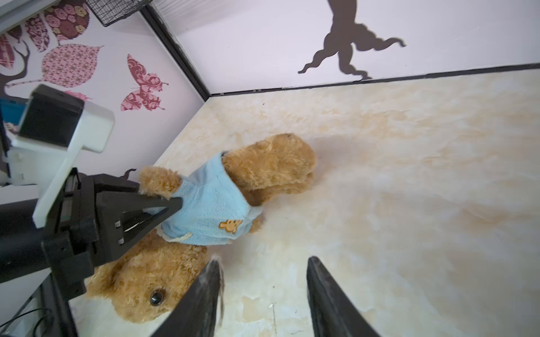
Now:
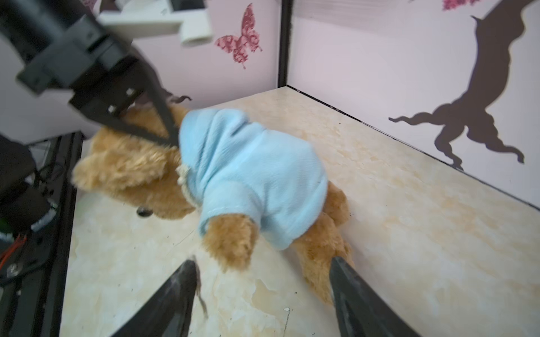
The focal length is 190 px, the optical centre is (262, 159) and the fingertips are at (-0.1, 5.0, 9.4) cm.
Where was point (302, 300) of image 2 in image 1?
[280, 289]
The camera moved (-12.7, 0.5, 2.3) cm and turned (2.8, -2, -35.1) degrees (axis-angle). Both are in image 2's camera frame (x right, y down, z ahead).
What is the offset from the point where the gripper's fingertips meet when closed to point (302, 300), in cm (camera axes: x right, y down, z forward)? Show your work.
Same point in image 1: (280, 289)
Lens distortion: small
Without the rotation = (280, 289) rotated by (-2.8, 2, 35.1) degrees = (204, 290)
Parallax in x = 204 - 302 = -98 px
Pixels from centre = 204 - 262 = -58 px
Depth = (focal length * move right - pixels from centre * move ahead) / parallax = (190 * (-12.7) - (-58) * 2.3) / (-98) = (-2413 - (-133.4)) / (-98) = -2279.6 / (-98) = 23.3 cm
Right of the camera ~ 5.0 cm
Down from the camera ~ 16.3 cm
Offset = (right, down, depth) - fingertips = (5.0, 16.3, 23.3) - (-0.1, 5.0, 9.4) = (5.1, 11.3, 13.9) cm
If I closed now, would that point be between the fingertips? no
